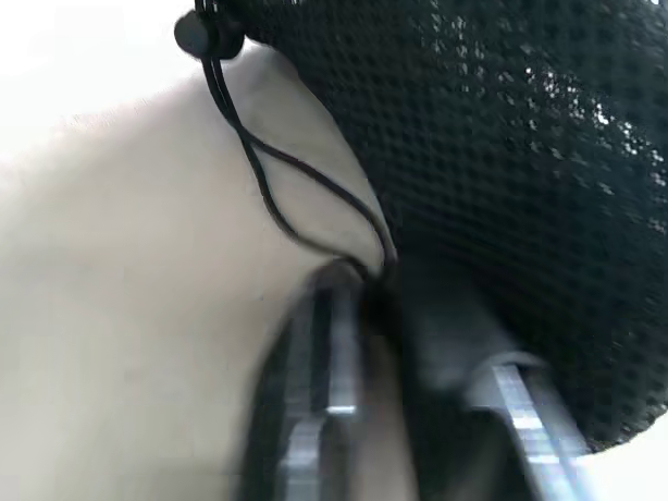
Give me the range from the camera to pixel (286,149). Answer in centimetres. 10.9 cm.
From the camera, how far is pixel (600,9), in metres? 0.061 m.
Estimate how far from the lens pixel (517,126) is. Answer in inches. 2.7 in.
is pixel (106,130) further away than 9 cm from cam Yes.
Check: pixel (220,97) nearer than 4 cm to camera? No.
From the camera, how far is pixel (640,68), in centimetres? 6.1 cm.
